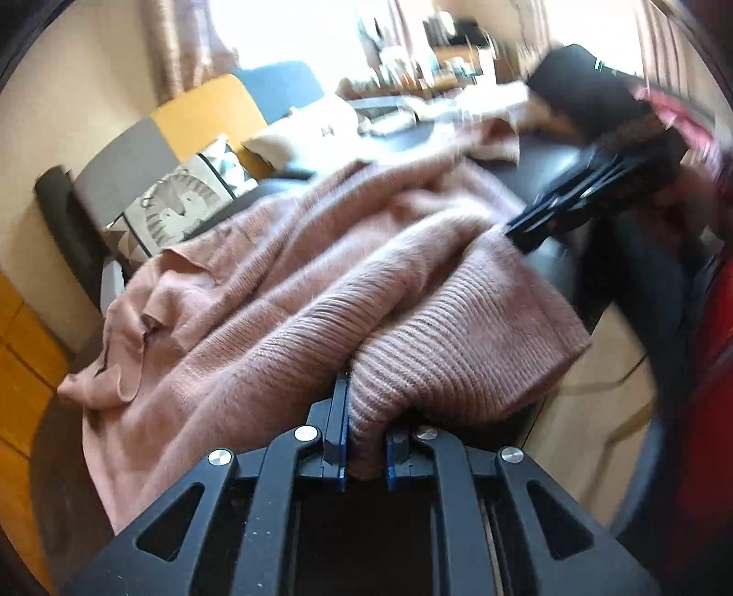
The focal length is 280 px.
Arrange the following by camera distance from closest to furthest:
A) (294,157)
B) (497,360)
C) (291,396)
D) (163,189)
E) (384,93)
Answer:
(497,360) → (291,396) → (163,189) → (294,157) → (384,93)

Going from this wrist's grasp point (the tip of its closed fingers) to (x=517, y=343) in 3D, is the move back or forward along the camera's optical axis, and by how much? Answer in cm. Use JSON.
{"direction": "back", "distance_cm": 3.0}

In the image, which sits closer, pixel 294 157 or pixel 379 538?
pixel 379 538

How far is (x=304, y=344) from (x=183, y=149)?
1.035 meters

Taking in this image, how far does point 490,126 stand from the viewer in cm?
37.0

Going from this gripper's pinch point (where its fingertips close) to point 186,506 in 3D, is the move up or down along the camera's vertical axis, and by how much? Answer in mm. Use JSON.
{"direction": "down", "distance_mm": 18}

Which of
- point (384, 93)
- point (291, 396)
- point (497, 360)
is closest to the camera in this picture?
point (497, 360)

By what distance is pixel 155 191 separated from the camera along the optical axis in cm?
66.9

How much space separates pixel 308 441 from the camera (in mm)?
75

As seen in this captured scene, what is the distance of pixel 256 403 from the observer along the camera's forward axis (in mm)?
127

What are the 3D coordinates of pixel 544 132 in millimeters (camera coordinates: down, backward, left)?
(-384, -437, -405)

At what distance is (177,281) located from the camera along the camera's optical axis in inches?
11.64

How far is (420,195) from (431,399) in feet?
0.864

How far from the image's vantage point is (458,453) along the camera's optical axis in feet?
0.234

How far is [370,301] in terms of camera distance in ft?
0.410

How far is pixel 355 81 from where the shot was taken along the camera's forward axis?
1270 millimetres

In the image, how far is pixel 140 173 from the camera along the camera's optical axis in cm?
65.5

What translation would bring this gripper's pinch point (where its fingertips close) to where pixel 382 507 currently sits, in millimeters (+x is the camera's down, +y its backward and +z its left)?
(90, -11, -13)

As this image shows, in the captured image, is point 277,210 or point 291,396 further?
point 277,210

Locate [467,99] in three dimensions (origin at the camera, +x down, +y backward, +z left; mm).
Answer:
(-621, -640, -317)

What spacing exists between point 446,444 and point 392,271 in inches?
3.19

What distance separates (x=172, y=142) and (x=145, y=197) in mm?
232

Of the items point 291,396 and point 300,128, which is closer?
point 291,396

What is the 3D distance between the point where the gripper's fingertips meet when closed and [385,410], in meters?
0.043

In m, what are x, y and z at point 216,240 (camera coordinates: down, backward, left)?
(-0.088, -0.333, 0.194)

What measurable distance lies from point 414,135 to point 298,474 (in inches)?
26.02

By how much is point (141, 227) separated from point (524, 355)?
3.119ft
